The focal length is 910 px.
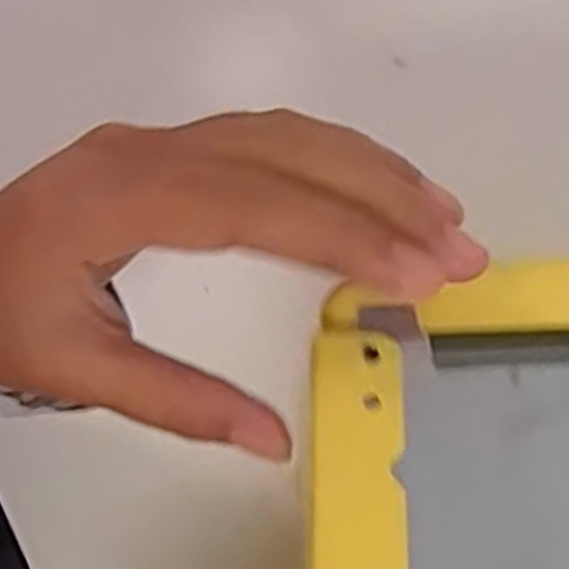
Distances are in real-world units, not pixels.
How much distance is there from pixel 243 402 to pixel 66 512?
0.15 meters

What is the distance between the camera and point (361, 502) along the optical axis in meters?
0.17

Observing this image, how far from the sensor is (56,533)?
1.038 feet

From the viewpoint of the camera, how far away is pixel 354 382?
18.7 centimetres

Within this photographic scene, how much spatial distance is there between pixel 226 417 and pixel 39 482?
149mm

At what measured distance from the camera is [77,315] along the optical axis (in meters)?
0.20

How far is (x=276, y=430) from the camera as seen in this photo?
19.6cm

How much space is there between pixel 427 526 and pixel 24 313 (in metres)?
0.10

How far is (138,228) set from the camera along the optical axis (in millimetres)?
177

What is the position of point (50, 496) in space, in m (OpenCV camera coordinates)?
(-0.084, 0.076, 0.316)

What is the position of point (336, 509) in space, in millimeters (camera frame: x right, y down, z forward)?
(10, 44, 176)

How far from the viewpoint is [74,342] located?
198 mm

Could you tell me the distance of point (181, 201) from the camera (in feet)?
0.57

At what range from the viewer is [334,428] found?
18.4 centimetres

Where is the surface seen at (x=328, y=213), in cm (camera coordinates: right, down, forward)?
(0.8, -1.3, 17.6)

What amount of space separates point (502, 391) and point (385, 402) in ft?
0.08

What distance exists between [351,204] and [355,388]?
1.47 inches
